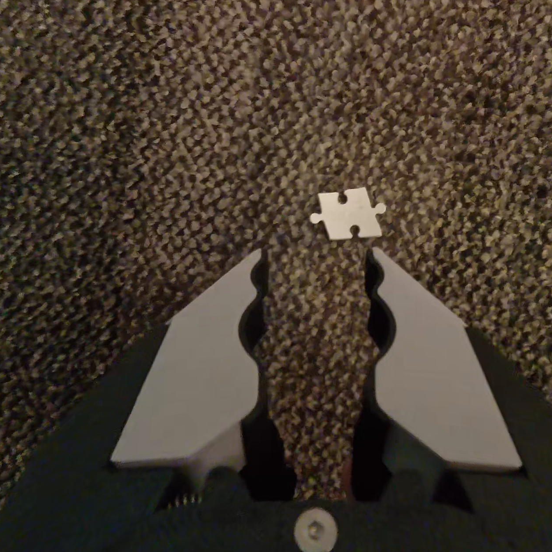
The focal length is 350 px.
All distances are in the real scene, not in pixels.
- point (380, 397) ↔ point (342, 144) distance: 15.8 cm.
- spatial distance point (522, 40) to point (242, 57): 15.0 cm.
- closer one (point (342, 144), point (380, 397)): Point (380, 397).
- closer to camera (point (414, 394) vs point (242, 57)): Point (414, 394).
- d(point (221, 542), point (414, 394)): 4.5 cm.
